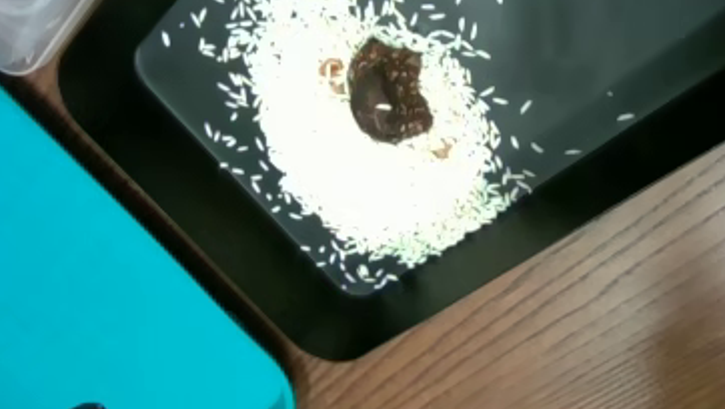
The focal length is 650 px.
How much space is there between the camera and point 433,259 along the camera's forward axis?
31.5cm

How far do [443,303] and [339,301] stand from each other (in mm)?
68

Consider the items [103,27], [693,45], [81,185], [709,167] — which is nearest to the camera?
[693,45]

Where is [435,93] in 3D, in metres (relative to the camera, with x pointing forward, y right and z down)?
(0.275, 0.032, -0.047)

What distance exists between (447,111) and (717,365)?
0.179 metres

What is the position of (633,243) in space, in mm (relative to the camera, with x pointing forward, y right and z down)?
(282, 122, 18)

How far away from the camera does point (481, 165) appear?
284mm

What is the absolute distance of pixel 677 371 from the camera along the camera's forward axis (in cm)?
30.5

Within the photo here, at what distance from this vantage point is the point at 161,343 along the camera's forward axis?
410 millimetres

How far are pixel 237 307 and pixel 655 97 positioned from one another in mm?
247

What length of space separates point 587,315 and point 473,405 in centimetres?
9.0

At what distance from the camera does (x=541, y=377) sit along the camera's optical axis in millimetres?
333

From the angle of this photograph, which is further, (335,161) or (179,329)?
(179,329)

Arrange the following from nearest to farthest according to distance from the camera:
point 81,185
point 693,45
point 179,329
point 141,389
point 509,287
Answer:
point 693,45, point 509,287, point 81,185, point 179,329, point 141,389

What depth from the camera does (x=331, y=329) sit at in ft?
1.076

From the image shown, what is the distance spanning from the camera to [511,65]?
0.260m

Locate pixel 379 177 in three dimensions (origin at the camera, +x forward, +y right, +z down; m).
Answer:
(0.303, 0.009, -0.013)

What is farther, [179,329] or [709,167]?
[179,329]

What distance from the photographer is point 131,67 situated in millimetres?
318

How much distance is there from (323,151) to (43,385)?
0.298 metres

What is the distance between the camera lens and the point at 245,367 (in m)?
0.397

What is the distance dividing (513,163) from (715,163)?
0.271 feet

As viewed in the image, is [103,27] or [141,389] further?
[141,389]
